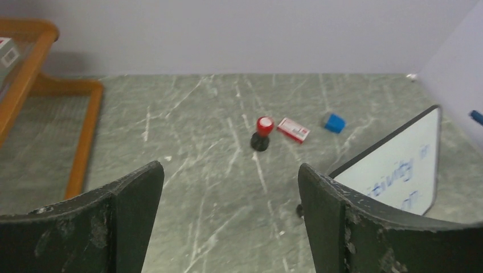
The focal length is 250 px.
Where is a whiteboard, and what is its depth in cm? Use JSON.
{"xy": [391, 173], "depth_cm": 35.8}
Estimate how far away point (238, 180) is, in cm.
48.4
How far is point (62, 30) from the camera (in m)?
0.53
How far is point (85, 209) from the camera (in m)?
0.08
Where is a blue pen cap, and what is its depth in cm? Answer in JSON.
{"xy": [332, 122], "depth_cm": 59.4}
